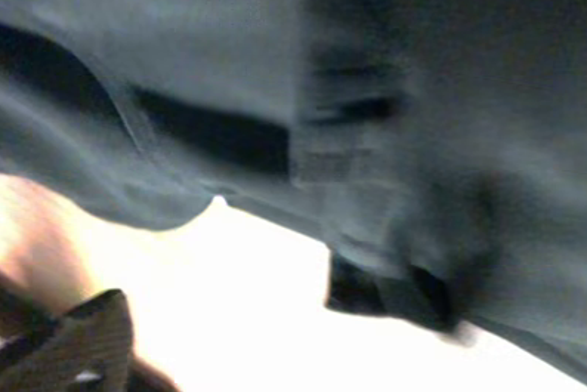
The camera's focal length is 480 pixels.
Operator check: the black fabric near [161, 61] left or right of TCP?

left

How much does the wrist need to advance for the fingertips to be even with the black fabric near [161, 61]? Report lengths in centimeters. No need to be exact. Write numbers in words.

seven centimetres

